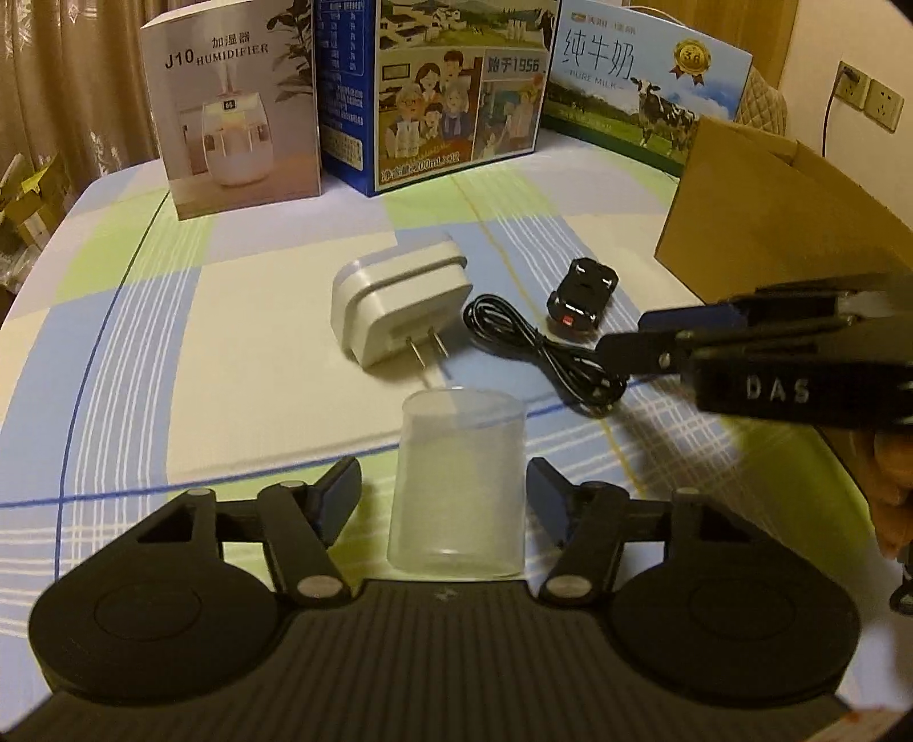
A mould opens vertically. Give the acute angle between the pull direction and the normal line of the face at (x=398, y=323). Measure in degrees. 79 degrees.
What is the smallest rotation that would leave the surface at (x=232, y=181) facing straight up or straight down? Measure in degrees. 89 degrees.
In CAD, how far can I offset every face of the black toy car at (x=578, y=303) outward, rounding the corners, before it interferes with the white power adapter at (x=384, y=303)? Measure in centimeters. 6 cm.
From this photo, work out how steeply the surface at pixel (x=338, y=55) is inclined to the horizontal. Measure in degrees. 89 degrees.
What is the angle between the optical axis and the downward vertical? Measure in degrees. 40 degrees.
